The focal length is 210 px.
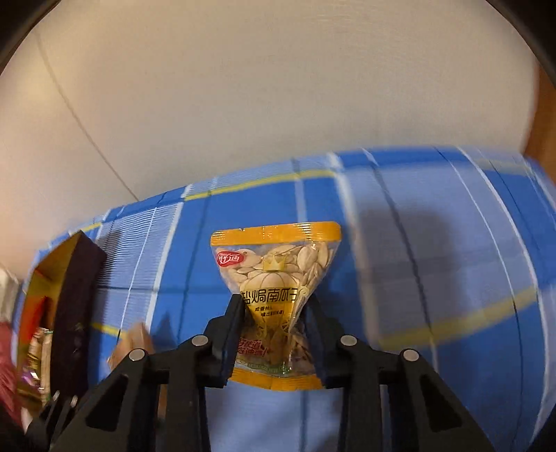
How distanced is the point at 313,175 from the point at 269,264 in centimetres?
12.6

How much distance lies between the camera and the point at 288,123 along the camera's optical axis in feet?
0.733

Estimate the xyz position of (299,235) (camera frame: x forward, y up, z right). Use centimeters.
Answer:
(13.4, 0.5, 1.6)

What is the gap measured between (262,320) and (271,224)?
9.8cm

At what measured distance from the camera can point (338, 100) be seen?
0.636ft

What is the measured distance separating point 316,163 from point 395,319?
174 millimetres

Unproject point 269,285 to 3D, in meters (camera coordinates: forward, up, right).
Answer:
(0.114, -0.023, -0.002)

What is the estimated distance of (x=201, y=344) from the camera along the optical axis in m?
0.075

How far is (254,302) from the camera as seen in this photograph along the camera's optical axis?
0.364ft

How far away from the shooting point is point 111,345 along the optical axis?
15.5cm

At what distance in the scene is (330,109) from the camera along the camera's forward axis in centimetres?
20.4

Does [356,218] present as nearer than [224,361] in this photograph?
No

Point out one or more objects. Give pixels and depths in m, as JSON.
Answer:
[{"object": "pumpkin seed bag", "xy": [276, 274], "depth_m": 0.118}, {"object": "blue checked tablecloth", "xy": [434, 243], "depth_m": 0.134}]

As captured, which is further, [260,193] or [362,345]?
[260,193]

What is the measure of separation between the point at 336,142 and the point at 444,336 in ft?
0.783

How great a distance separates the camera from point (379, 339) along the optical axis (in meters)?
0.113

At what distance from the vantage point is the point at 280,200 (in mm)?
201

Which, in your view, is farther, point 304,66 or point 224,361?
point 304,66
